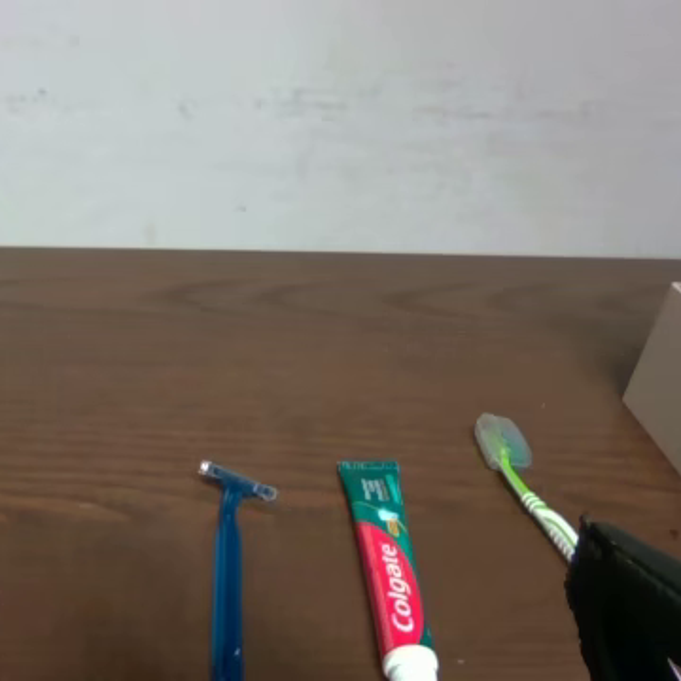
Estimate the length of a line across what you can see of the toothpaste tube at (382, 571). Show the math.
True size ≈ 2.3 cm
Edges: (365, 575), (414, 566)
Apparent size = √((414 - 365)² + (575 - 566)²) = 50 px
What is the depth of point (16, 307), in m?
0.51
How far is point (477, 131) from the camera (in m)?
0.57
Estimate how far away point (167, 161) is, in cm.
57.2
